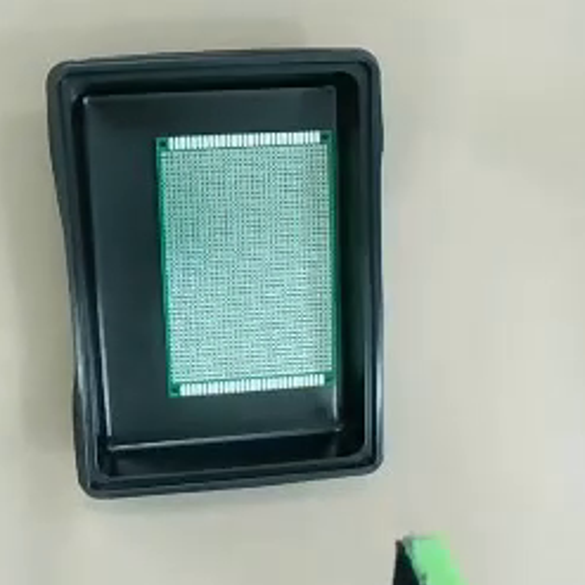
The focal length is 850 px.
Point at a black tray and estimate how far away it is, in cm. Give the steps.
Position in the image: (204, 403)
Edge pixels: (211, 52), (232, 485)
Span in the image = √((232 − 211)² + (485 − 52)²) = 434 px
Physical span ≈ 19.0 cm
Depth = focal length × physical span / span in the image = 850 × 19.0 / 434 = 37.2 cm
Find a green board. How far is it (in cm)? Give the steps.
Position in the image: (247, 200)
Edge pixels: (244, 133), (254, 391)
Span in the image = √((254 − 244)² + (391 − 133)²) = 258 px
Physical span ≈ 12.0 cm
Depth = focal length × physical span / span in the image = 850 × 12.0 / 258 = 39.5 cm
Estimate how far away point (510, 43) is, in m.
0.38
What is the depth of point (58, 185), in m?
0.34
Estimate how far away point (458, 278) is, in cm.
39.8
